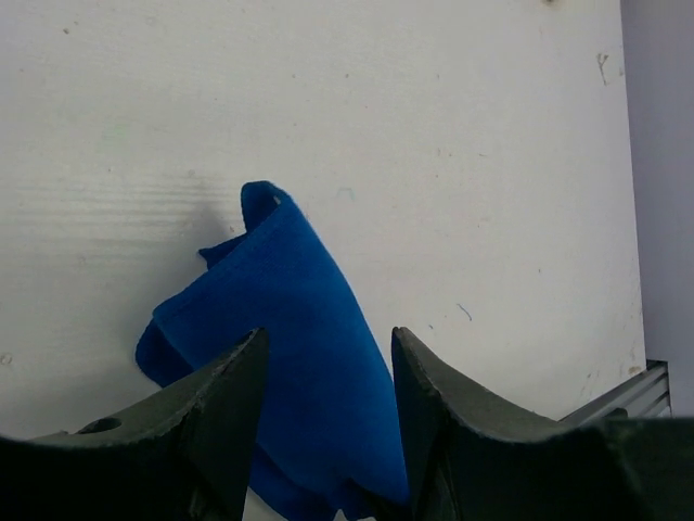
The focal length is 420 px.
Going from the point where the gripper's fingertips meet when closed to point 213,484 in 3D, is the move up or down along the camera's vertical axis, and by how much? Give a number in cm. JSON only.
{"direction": "down", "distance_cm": 2.0}

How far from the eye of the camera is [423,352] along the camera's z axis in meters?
0.117

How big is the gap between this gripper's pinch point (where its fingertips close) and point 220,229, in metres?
0.110

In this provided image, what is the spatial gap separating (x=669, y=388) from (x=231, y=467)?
80.2 cm

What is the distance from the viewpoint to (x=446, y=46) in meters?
0.361

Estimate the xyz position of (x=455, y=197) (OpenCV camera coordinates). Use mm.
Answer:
(86, -57, 358)

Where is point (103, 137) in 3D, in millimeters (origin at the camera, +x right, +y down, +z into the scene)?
(-116, -59, 194)

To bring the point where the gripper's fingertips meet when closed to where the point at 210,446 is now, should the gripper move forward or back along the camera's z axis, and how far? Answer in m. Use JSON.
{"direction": "back", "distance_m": 0.064}

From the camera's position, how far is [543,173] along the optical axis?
0.459 meters

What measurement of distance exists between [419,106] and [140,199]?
8.83 inches

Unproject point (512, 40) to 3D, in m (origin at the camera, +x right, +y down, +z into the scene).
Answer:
(0.164, -0.231, 0.433)

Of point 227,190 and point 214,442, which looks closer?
point 214,442

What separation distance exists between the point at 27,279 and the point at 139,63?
0.373 ft

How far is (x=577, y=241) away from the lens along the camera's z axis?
0.502 meters

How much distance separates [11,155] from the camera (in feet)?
0.566

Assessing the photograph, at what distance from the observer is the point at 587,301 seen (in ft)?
1.677

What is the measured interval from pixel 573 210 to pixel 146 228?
0.469m

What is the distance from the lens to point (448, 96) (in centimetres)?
36.0

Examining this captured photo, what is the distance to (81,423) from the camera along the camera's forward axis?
0.602 feet

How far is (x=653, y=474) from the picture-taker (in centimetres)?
3.1

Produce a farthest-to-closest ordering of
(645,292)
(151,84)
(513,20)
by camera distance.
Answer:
(645,292) → (513,20) → (151,84)

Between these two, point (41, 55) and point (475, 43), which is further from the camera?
point (475, 43)

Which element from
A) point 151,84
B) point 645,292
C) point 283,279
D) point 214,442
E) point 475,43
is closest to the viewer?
point 214,442

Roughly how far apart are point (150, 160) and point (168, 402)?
0.521 ft

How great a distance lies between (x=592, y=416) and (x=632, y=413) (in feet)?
0.449

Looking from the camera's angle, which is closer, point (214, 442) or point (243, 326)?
point (214, 442)

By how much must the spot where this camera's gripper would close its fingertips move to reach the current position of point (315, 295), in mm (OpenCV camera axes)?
(-6, -13, 7)
